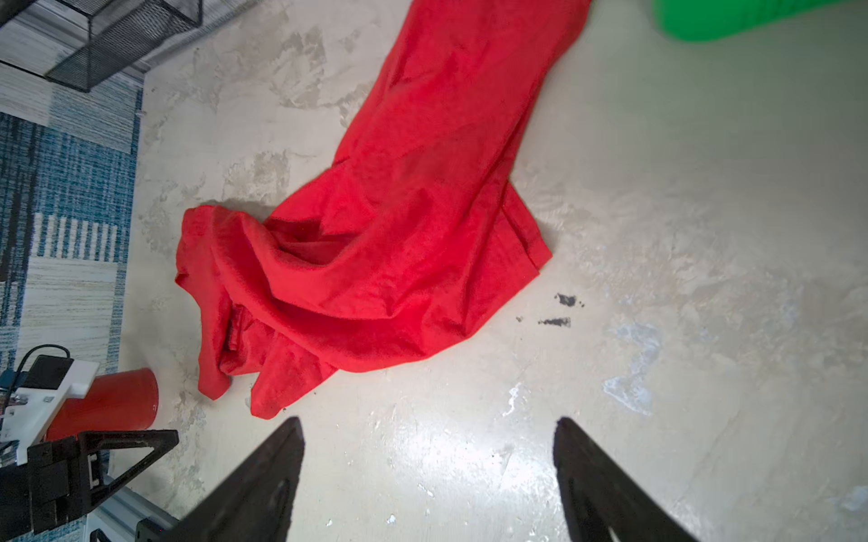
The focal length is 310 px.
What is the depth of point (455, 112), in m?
0.29
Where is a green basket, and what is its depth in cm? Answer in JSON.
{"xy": [691, 19], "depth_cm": 20.3}
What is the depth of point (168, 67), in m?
0.56
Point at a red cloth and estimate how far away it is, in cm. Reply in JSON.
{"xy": [390, 256], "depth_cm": 27.9}
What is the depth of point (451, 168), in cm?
25.3
